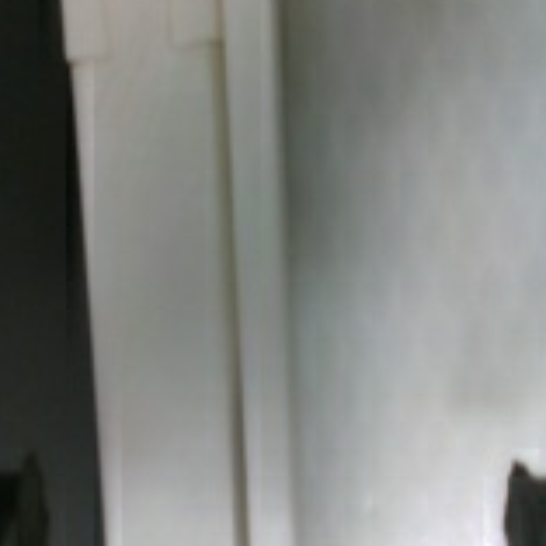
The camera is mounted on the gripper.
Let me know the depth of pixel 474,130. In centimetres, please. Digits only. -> 10.0
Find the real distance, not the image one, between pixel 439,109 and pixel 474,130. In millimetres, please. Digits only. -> 6
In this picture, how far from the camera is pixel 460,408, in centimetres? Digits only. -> 10.7
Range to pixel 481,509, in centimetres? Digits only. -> 10.9
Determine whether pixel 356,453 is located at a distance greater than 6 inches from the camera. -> No
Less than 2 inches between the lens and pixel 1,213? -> No
